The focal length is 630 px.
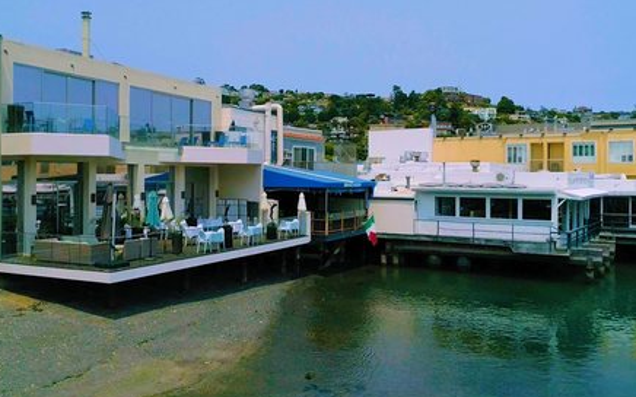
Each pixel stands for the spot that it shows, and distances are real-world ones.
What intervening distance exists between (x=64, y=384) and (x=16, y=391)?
962 mm

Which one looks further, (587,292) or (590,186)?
(590,186)

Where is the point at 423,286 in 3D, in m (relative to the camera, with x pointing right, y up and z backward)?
(4.67, -3.88, -27.62)

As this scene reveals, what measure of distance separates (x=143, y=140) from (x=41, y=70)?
194 inches

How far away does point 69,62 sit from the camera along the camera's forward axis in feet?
72.0

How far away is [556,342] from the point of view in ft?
62.6

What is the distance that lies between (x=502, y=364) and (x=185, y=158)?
1519 cm

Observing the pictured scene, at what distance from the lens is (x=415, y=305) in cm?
2376

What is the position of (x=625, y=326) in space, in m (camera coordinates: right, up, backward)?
(10.40, -4.32, -21.08)

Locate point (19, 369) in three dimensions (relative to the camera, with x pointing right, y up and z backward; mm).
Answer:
(-6597, -3786, -14161)

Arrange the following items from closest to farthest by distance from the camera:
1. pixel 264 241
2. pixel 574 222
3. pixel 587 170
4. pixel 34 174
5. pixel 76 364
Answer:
1. pixel 76 364
2. pixel 34 174
3. pixel 264 241
4. pixel 574 222
5. pixel 587 170

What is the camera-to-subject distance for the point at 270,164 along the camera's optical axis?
33533mm

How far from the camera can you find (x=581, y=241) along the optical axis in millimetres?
32132

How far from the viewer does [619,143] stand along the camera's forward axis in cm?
4628

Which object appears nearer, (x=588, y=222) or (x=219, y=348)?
(x=219, y=348)

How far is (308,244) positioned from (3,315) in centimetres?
1465

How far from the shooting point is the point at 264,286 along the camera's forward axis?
25266mm

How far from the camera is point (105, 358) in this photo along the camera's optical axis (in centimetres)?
1549

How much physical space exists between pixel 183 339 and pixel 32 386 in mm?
4696

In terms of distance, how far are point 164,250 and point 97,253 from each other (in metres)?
3.41

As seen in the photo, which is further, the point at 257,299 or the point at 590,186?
the point at 590,186

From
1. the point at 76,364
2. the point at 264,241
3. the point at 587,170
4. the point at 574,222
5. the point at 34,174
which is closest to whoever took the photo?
the point at 76,364

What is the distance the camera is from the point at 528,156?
5030 centimetres
